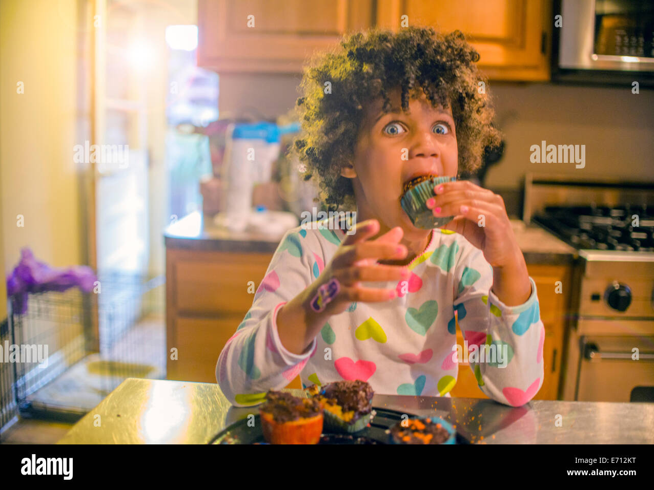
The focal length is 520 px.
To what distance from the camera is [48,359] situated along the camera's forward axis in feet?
7.45

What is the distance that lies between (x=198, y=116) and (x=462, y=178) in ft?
6.68

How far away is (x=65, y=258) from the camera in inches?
94.7

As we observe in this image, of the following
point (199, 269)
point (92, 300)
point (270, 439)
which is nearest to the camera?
point (270, 439)

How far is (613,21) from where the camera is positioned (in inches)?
66.9

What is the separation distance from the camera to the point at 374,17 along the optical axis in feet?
5.75

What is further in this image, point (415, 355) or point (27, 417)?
point (27, 417)

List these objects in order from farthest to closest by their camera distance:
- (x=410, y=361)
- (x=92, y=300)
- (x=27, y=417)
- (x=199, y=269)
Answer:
(x=92, y=300)
(x=27, y=417)
(x=199, y=269)
(x=410, y=361)

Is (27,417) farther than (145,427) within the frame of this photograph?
Yes

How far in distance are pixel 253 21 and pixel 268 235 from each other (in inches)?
29.8

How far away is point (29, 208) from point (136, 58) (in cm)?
127

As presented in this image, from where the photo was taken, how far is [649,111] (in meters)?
2.06

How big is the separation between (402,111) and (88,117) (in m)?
2.14

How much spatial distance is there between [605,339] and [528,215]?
652 mm

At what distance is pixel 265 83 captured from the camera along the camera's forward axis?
2.10 meters

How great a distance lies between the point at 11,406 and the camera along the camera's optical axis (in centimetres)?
189

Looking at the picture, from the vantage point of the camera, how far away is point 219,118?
2.00 m

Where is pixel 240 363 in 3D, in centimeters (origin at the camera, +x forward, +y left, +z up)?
(64, 10, -14)

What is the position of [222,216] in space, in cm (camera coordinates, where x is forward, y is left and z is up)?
(180, 36, 10)

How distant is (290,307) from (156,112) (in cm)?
289

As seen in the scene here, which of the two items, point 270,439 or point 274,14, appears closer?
point 270,439

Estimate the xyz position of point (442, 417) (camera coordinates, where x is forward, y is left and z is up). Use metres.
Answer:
(0.61, -0.13, -0.20)

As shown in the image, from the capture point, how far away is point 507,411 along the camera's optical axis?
64 cm
